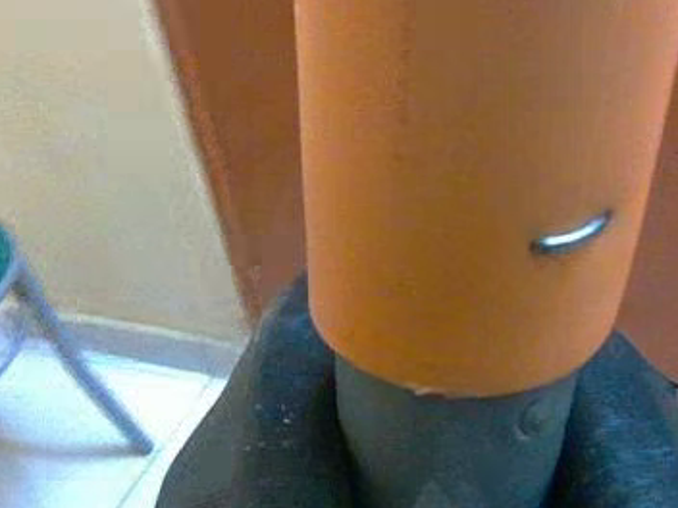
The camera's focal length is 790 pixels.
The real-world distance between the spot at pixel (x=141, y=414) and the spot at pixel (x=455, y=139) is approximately 118 cm.
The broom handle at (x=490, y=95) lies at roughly 6 cm from the camera.
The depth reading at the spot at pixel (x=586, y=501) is 6 cm.
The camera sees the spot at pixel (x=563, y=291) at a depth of 6 cm.
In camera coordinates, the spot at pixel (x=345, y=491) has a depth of 6 cm.
